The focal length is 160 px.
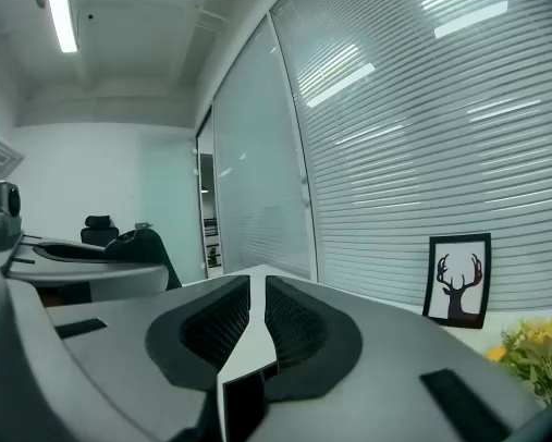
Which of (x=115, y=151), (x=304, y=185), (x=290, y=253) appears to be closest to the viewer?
(x=304, y=185)

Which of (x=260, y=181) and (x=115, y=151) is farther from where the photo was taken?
(x=115, y=151)

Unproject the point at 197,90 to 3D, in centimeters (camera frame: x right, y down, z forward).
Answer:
(-121.1, -203.8, 192.3)

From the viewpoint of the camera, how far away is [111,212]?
5.154ft

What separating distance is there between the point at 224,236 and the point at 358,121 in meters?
1.352

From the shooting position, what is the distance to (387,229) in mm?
454

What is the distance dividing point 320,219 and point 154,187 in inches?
90.23

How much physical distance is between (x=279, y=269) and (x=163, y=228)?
1943 millimetres

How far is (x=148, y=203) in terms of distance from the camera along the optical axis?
1865 millimetres

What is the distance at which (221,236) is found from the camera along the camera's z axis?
1553 millimetres

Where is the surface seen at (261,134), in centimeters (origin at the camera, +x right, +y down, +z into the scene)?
(-7.4, -48.8, 84.5)

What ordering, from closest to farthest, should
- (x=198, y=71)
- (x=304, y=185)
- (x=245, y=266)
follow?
(x=304, y=185) < (x=245, y=266) < (x=198, y=71)

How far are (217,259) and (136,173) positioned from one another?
1773mm

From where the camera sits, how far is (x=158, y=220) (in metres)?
1.955

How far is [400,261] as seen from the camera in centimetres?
43.2

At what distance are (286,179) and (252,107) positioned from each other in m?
0.576

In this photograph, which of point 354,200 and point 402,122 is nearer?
point 402,122

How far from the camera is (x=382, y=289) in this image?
0.476 m

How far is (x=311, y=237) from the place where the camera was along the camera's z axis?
669 millimetres

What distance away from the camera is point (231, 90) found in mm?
1080

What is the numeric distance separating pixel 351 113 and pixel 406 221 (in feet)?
1.246

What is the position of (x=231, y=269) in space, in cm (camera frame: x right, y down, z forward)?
(-39.5, 44.6, 144.6)

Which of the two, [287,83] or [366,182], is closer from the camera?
[366,182]
